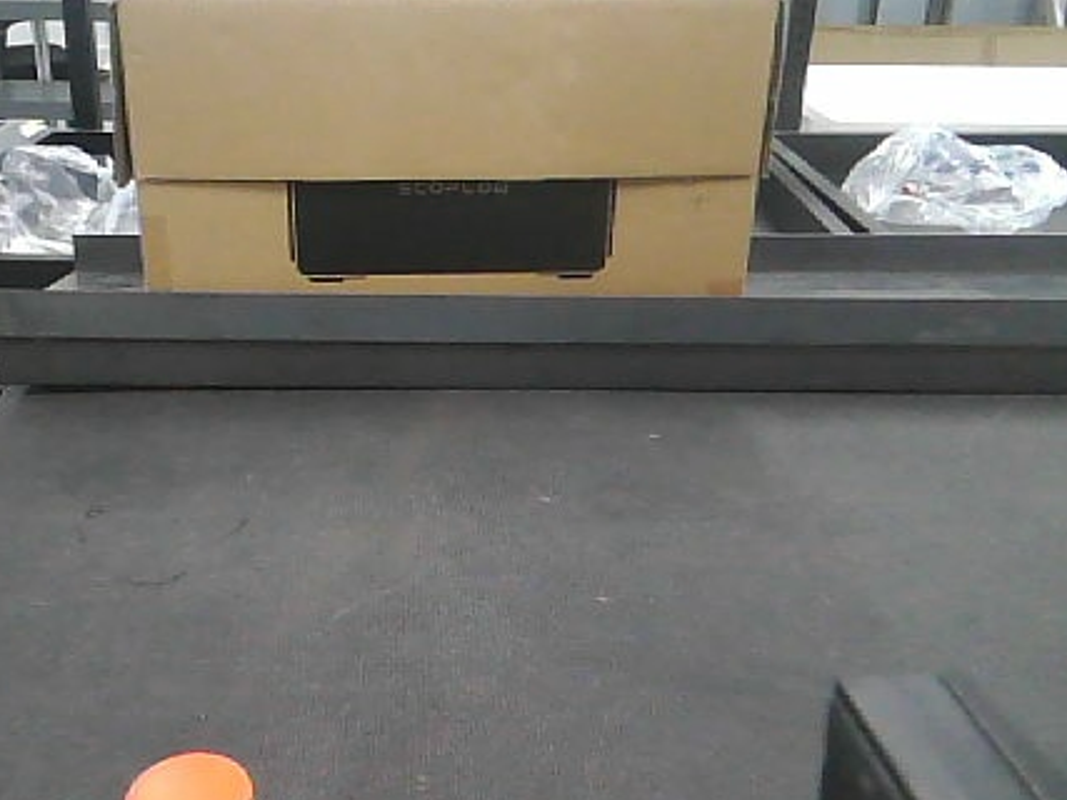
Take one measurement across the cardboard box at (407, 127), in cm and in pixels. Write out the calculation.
True size: about 45.7 cm
Edges: (126, 127), (765, 127)
Apparent size = 765 - 126 = 639 px
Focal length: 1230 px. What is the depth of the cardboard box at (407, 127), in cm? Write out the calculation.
Depth = focal length * true size / apparent size = 1230 * 45.7 / 639 = 88.0 cm
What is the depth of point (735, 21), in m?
0.86
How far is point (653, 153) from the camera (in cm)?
89.7
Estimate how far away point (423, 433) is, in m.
0.88
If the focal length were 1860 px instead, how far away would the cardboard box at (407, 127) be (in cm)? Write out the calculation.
Depth = focal length * true size / apparent size = 1860 * 45.7 / 639 = 133.0 cm
